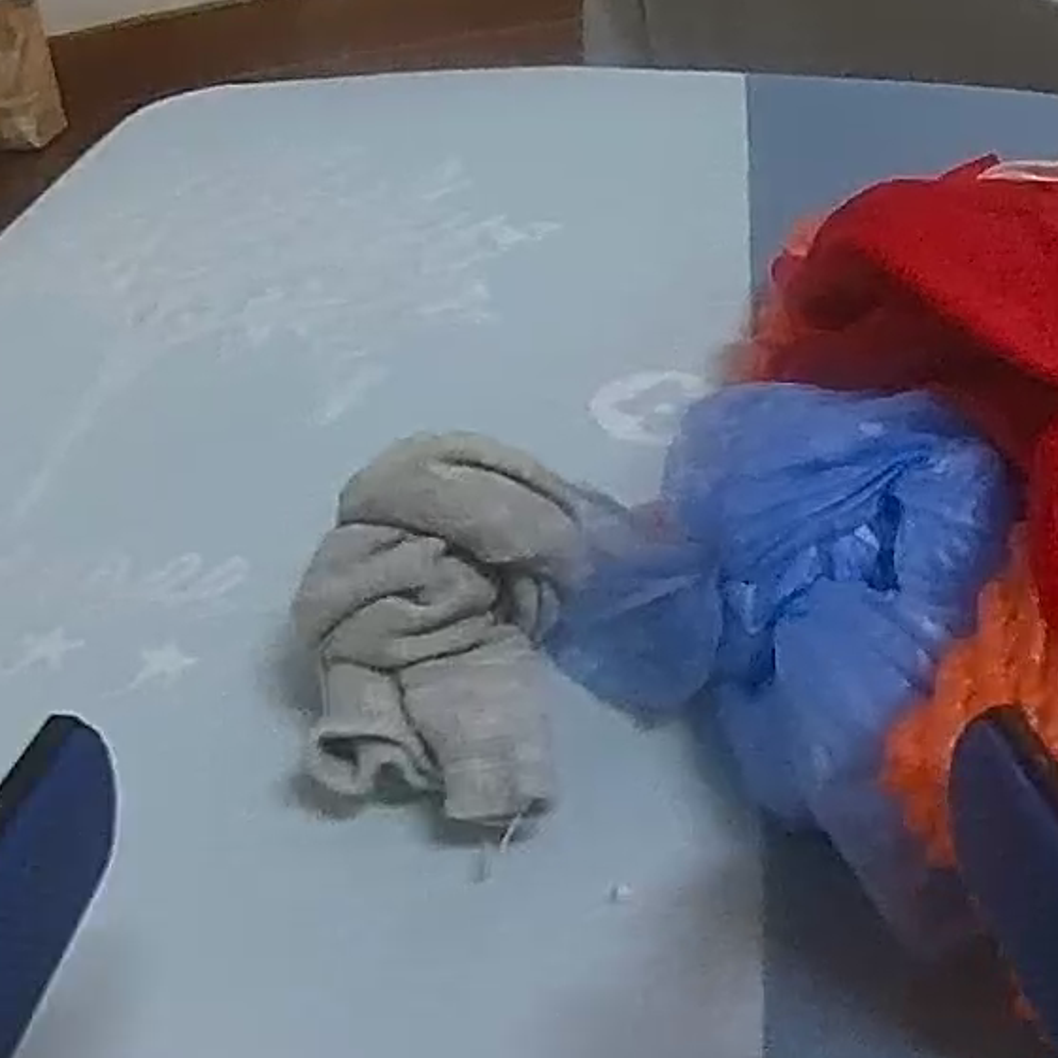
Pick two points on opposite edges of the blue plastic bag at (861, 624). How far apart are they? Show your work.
Physical size ≈ 7.0 cm
Endpoints: (740, 779), (997, 453)
Size in pixels = √((997 − 740)² + (779 − 453)²) = 415 px
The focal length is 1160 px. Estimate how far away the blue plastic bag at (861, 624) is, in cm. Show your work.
Distance from the camera = focal length × physical size ÷ size in pixels = 1160 × 7.0 ÷ 415 = 19.6 cm
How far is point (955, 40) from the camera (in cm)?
97.7
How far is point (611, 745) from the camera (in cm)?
20.5
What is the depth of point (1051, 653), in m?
0.146
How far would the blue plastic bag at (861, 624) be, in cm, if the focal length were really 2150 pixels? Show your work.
Distance from the camera = focal length × physical size ÷ size in pixels = 2150 × 7.0 ÷ 415 = 36.3 cm
